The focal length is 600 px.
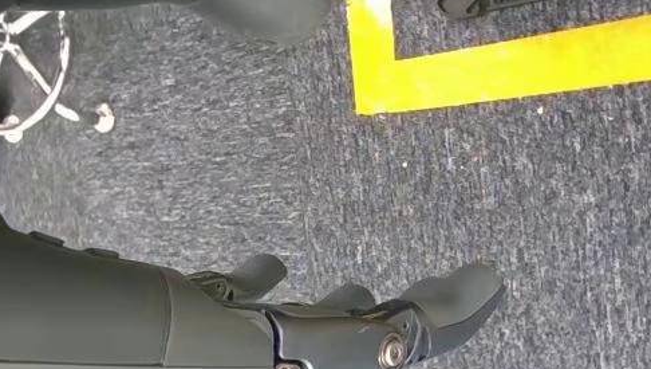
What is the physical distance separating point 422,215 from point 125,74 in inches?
20.42

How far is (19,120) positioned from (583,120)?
0.93 meters

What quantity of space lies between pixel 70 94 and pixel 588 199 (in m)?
0.81

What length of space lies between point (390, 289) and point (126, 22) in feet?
1.84

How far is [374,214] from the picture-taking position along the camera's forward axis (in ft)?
2.31

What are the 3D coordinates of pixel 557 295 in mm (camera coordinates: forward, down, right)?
(597, 112, 234)

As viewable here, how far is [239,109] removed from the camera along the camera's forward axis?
31.48 inches

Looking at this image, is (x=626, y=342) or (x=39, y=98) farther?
(x=39, y=98)

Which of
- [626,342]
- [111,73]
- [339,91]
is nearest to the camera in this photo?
[626,342]

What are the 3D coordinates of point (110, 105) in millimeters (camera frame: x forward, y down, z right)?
(942, -123, -334)

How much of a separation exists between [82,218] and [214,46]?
402 mm

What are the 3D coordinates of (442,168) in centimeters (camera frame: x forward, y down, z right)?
(65.1, -1.7, 12.8)

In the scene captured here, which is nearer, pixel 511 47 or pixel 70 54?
pixel 511 47

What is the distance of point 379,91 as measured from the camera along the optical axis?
2.250 ft

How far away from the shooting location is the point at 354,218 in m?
0.72

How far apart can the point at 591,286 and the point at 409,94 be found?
274mm

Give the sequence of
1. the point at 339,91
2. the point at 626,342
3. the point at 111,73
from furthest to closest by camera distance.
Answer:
the point at 111,73 > the point at 339,91 > the point at 626,342

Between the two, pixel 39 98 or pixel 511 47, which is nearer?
pixel 511 47

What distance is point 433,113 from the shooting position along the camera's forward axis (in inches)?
25.68

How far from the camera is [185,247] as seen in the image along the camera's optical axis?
2.891 ft

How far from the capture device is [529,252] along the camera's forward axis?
1.997 ft

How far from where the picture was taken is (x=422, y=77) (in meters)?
0.66

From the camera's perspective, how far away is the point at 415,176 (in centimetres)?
67.0
